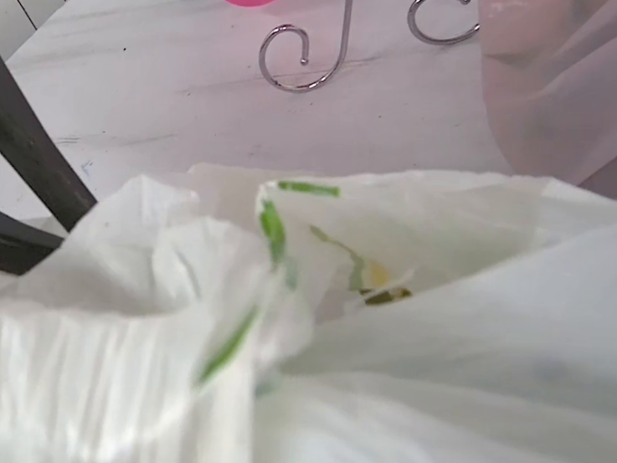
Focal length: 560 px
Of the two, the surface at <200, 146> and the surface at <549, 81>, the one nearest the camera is the surface at <549, 81>.
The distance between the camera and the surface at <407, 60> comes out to 44.5 centimetres.
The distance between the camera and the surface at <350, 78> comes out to 44.8 centimetres.
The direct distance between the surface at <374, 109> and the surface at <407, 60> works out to 4.7 centimetres.
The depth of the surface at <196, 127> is 45.8 centimetres.
